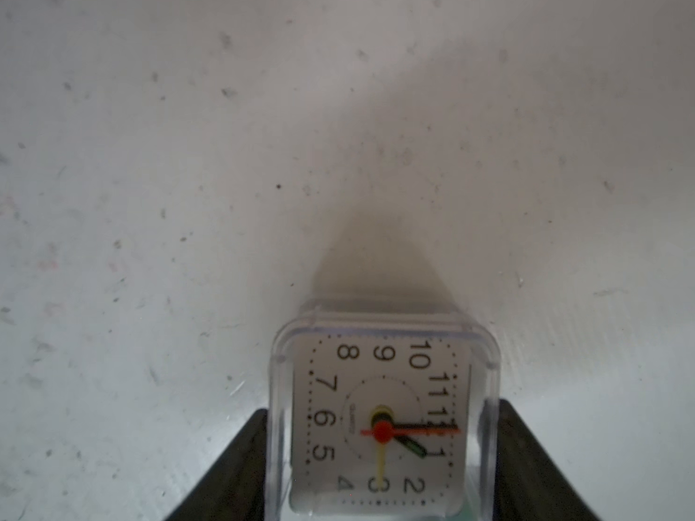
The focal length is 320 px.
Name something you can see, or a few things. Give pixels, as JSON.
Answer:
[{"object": "clear greyish square clock", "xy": [384, 385]}]

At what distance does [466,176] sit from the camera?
0.109 meters

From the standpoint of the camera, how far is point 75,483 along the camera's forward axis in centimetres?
13.1

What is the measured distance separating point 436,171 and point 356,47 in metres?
0.049

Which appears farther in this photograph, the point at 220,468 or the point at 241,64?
the point at 241,64

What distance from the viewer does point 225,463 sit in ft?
0.223

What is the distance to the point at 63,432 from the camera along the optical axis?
0.129m

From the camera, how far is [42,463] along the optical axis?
0.431 feet

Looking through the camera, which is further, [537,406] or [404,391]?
[537,406]

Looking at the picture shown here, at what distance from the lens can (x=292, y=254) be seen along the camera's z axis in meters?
0.116

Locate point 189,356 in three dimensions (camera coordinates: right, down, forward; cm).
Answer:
(-5.7, 3.2, 12.2)

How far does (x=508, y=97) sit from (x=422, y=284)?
69 millimetres

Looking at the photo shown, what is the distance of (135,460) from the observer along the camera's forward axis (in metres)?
0.129

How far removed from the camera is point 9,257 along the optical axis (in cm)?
12.3

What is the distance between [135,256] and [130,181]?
0.024 meters

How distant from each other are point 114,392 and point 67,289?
0.126 feet

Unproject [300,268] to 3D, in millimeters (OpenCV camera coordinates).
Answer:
(-16, 2, 116)
